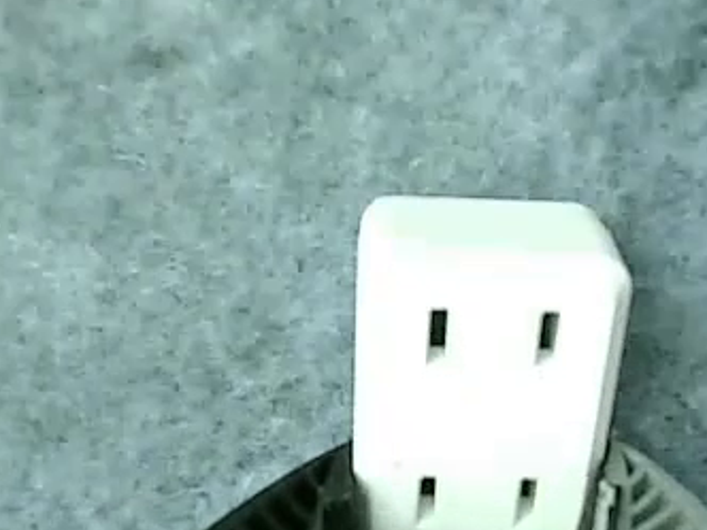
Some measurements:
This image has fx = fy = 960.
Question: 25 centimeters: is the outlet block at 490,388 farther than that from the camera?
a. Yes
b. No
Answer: b. No

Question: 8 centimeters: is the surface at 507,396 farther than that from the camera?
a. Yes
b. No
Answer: a. Yes

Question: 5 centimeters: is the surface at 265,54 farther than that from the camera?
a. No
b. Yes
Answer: b. Yes

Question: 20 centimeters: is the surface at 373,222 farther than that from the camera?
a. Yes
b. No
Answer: b. No

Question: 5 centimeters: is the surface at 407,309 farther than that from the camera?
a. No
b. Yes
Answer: b. Yes

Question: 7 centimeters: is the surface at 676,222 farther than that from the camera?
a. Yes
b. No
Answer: a. Yes

